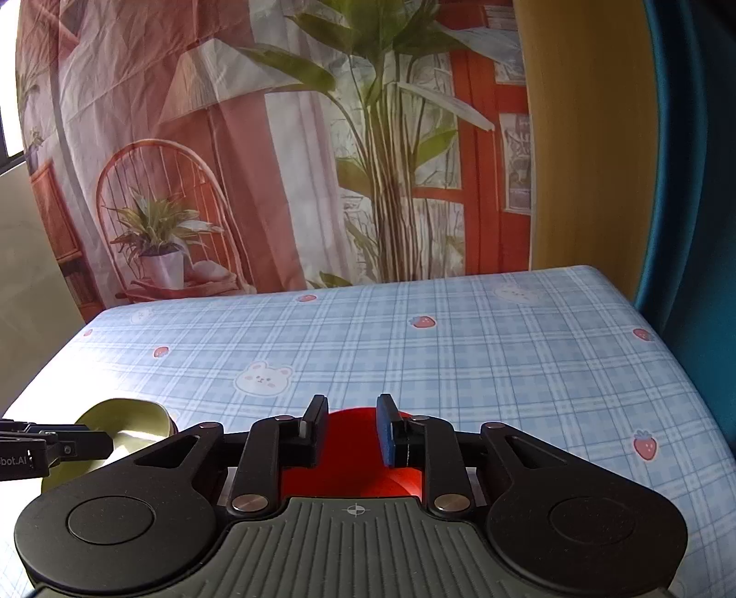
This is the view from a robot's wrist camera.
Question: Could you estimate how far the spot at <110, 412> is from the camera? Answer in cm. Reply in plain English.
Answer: The estimated depth of the spot at <110, 412> from the camera is 29.0 cm.

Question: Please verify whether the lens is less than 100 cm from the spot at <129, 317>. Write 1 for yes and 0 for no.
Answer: 1

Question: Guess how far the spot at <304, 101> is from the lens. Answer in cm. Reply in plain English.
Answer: The spot at <304, 101> is at a depth of 43.7 cm.

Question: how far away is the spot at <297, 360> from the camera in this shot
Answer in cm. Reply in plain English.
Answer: The range from the camera to the spot at <297, 360> is 37.3 cm.

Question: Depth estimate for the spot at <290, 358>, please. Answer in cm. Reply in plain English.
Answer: The spot at <290, 358> lies at roughly 38.0 cm from the camera.

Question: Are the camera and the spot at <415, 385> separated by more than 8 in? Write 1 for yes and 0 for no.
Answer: 1

